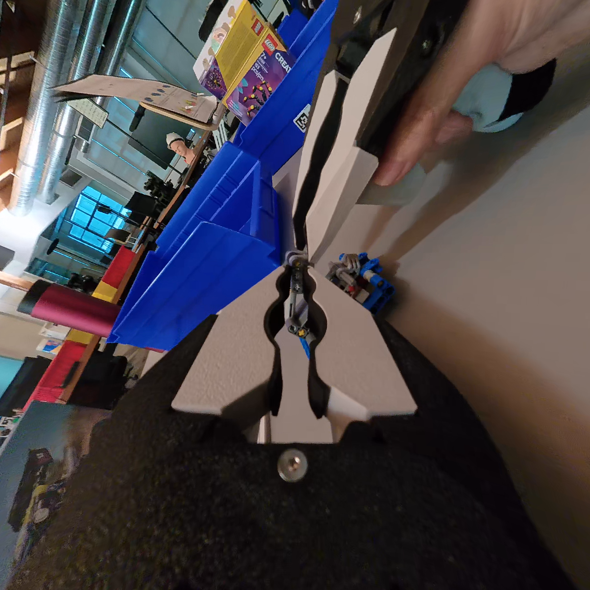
the pale table near column 478, row 287 depth estimate ... 13.3 cm
the spot at column 135, row 130 observed depth ... 470.7 cm
lens-to-spot at column 140, row 354 distance ... 305.6 cm
the spot at column 1, row 405 range from camera ... 178.7 cm
sensor-to-spot at column 571, row 6 distance ... 9.0 cm
depth to the spot at column 502, row 253 ... 13.2 cm
